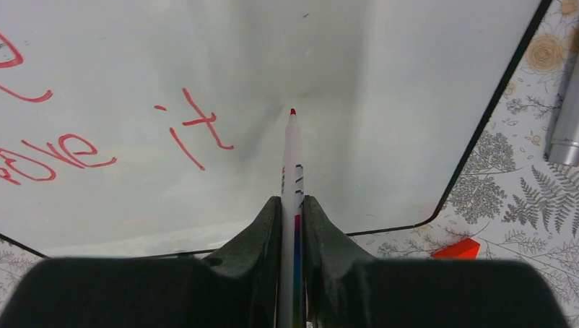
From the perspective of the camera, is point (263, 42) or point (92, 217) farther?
point (92, 217)

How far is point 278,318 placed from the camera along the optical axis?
0.095 meters

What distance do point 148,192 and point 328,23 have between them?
19.0 cm

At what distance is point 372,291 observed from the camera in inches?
1.26

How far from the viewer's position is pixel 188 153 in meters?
0.218

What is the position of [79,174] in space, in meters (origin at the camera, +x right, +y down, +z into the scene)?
(-0.153, 0.008, 0.228)

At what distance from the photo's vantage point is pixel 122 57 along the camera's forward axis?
0.514 ft

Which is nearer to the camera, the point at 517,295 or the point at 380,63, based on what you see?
the point at 517,295

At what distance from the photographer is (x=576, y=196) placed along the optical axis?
1.126ft

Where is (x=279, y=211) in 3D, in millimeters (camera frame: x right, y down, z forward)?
(-4, 19, 125)

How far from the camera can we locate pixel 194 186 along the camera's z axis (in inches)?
9.82

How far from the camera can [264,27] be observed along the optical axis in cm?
14.9

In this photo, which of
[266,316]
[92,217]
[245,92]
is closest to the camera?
[266,316]

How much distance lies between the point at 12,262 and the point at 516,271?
519mm

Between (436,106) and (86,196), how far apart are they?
26.9 cm

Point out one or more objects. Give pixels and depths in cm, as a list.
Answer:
- red-tipped white marker [292,169]: 14.4 cm

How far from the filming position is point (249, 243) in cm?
8.9

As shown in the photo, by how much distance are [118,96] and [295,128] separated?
0.101 meters
